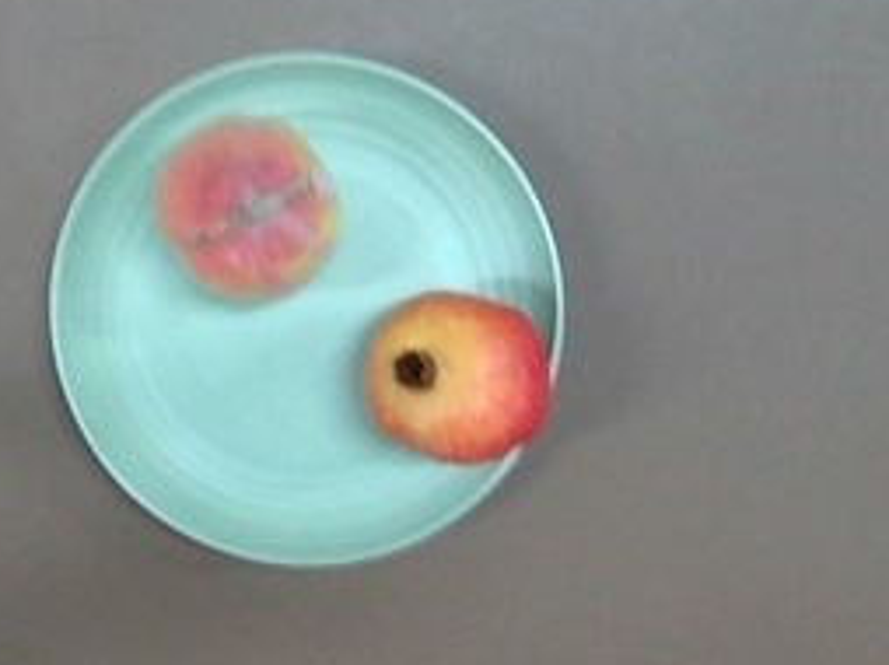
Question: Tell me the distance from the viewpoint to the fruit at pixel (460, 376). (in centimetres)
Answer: about 54.5 centimetres

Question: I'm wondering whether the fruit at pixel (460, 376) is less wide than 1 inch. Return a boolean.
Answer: false

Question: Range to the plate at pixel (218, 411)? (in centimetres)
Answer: about 61.6 centimetres

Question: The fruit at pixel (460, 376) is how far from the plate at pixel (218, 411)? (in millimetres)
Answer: about 125 millimetres

